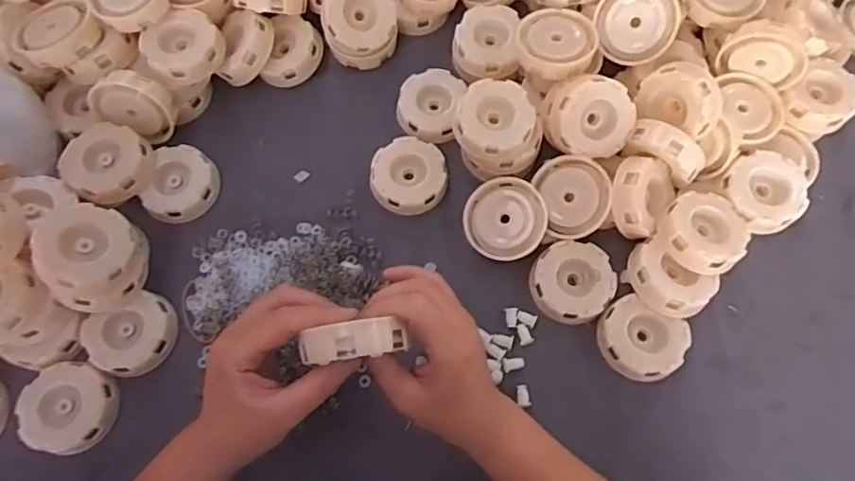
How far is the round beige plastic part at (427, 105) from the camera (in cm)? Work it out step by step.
Edges: (443, 69), (423, 140)
True size ≈ 6.8 cm
Size in the image = √((443 - 423)² + (140 - 69)²) = 74 px
Focal length ≈ 560 px
Depth = focal length × true size / size in the image = 560 × 6.8 / 74 = 51.5 cm
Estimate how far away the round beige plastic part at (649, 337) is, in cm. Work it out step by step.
Edges: (598, 319), (683, 363)
True size ≈ 7.5 cm
Size in the image = √((683 - 598)² + (363 - 319)²) = 96 px
Depth = focal length × true size / size in the image = 560 × 7.5 / 96 = 43.8 cm
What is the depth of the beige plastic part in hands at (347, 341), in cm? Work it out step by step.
Edges: (298, 349), (406, 332)
True size ≈ 6.2 cm
Size in the image = √((406 - 298)² + (349 - 332)²) = 109 px
Depth = focal length × true size / size in the image = 560 × 6.2 / 109 = 31.9 cm
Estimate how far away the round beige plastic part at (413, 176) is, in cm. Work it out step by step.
Edges: (409, 136), (409, 216)
True size ≈ 7.1 cm
Size in the image = 216 - 136 = 80 px
Depth = focal length × true size / size in the image = 560 × 7.1 / 80 = 49.7 cm
